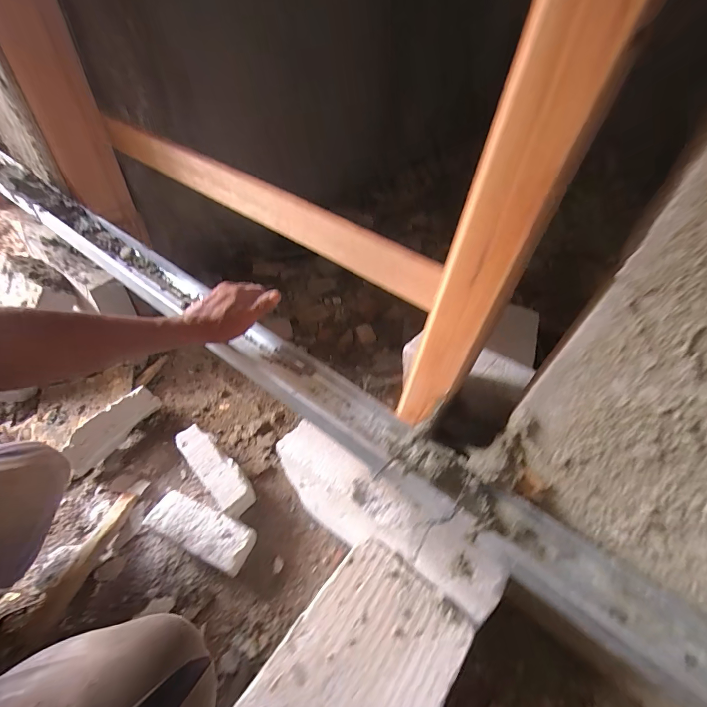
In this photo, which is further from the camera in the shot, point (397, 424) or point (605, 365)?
point (397, 424)

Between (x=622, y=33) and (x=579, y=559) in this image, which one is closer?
(x=622, y=33)

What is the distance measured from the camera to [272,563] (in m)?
0.65

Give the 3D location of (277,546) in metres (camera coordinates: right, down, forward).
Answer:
(-0.140, 0.356, 0.671)

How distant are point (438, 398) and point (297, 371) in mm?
228

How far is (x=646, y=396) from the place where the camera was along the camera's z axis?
0.937 feet

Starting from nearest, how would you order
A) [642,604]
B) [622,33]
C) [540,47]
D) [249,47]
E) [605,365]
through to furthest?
[622,33] < [540,47] < [605,365] < [642,604] < [249,47]

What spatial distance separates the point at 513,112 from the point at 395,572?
56.2 centimetres

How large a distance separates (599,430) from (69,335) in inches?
20.71

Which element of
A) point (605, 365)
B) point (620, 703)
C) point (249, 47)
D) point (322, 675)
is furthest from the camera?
point (249, 47)

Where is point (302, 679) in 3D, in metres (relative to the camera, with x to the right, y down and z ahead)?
(-0.063, 0.399, 0.447)

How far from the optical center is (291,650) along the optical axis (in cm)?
46.6

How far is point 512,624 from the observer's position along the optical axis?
58.0 centimetres

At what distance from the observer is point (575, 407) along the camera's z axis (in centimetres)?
33.2

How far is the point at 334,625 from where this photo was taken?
48.6 cm

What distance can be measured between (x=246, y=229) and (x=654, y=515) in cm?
104.5

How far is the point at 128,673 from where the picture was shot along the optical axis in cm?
28.9

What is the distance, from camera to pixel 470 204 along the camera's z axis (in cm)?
28.1

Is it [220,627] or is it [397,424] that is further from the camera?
[220,627]

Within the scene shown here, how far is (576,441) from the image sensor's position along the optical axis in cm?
35.0

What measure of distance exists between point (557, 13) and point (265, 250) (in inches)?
40.07

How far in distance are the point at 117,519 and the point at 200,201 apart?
742mm

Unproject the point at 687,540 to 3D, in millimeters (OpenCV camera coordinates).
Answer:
(308, 172, 336)
